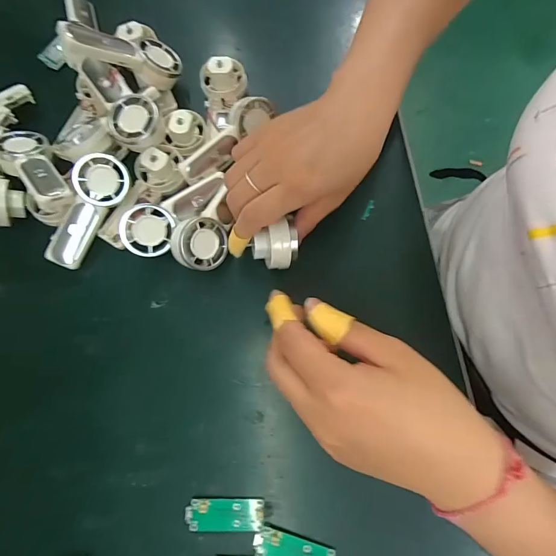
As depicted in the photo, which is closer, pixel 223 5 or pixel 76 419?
pixel 76 419

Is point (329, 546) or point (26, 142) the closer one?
point (329, 546)

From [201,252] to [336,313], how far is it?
0.116 m

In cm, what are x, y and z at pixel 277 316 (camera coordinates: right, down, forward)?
(0.0, 2.2, 20.2)

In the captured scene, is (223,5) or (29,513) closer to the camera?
(29,513)

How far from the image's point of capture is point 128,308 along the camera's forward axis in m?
0.282

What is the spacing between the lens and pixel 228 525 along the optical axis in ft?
0.769

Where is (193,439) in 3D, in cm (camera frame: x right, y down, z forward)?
(-6.0, 11.6, 25.2)

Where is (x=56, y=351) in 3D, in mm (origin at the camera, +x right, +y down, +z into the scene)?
(-168, 56, 269)

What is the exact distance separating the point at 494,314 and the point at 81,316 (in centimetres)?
31.8

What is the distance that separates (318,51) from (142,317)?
78.0cm

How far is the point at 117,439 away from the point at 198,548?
90mm

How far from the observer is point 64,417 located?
0.848 ft

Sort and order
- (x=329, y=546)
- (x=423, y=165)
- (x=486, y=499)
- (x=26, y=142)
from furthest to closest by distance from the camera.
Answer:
(x=423, y=165) > (x=26, y=142) > (x=329, y=546) > (x=486, y=499)

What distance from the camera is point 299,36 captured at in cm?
76.2

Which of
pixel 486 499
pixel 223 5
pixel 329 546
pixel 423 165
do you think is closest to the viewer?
pixel 486 499

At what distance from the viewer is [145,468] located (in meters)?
0.248

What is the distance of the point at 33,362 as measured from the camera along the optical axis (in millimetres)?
268

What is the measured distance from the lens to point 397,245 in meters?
0.373

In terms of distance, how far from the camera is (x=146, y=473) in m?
0.247

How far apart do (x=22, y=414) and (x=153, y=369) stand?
0.332 ft

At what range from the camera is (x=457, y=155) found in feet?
1.409

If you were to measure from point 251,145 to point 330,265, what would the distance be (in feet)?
0.547
